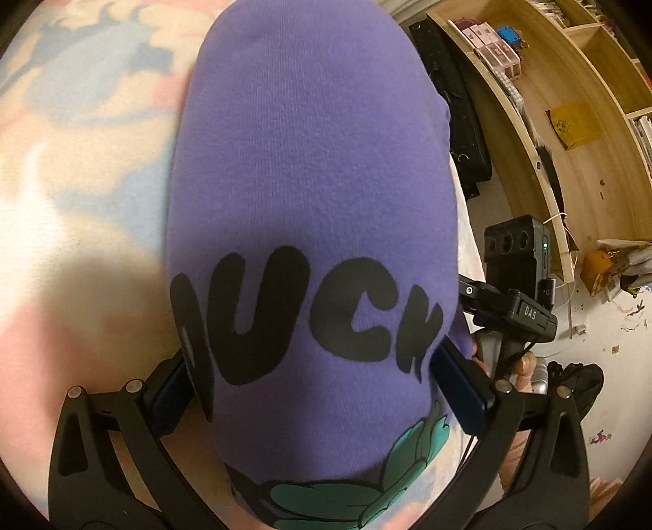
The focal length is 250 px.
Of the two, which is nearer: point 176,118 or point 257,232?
point 257,232

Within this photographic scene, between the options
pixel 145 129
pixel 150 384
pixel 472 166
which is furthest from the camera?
pixel 472 166

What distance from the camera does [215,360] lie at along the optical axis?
0.07m

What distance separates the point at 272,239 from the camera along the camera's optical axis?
0.07m

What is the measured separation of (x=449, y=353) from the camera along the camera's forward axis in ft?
0.28

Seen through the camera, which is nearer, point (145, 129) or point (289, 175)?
point (289, 175)

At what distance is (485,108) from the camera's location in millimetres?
722

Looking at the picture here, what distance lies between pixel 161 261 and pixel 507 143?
106.9 cm

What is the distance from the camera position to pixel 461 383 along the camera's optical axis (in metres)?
0.07

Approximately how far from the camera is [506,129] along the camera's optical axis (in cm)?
66.0

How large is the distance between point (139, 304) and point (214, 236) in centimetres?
4.6

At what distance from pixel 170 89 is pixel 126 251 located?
95 mm

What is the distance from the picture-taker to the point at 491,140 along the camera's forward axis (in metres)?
0.78

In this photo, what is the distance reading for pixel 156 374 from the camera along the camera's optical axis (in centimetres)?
7.0

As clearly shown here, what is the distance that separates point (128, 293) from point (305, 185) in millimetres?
78

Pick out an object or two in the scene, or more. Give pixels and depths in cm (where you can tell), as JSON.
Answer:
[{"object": "folded purple fleece sweatshirt", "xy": [310, 196], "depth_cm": 6.8}, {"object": "pastel-patterned bed", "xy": [82, 171]}]

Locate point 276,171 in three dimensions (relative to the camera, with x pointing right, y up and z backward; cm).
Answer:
(-1.3, 2.5, -6.9)

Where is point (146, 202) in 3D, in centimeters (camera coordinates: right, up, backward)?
(-7.5, 2.4, -8.8)
